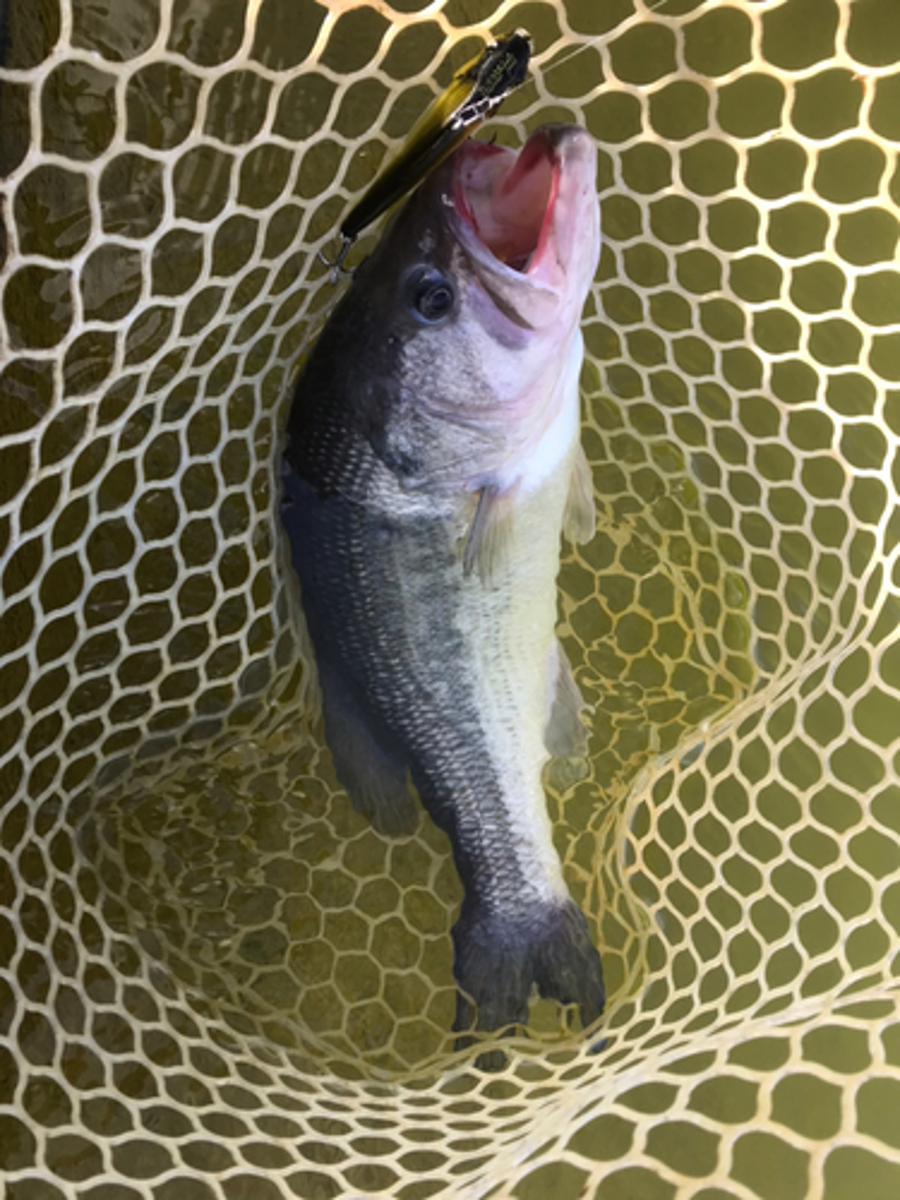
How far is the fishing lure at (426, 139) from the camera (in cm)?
42.7
